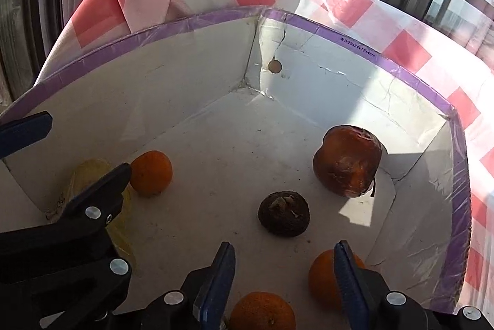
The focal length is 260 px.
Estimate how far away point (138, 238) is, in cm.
18.3
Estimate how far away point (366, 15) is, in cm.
30.1
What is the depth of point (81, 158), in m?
0.176
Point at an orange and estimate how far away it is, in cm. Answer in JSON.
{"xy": [261, 321], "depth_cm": 13.9}
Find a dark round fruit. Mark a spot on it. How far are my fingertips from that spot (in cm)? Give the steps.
Where the fingertips would meet: pixel (285, 257), depth ≈ 12.9 cm
Dark round fruit: pixel (284, 212), depth ≈ 20.5 cm
Forward = object depth - fingertip depth = 20.5 - 12.9 = 7.6 cm
Right of the fingertips ≈ 0.0 cm
Down from the fingertips ≈ -1.5 cm
Distance = √(forward² + right² + down²) = √(7.6² + 0.0² + (-1.5)²) = 7.7 cm
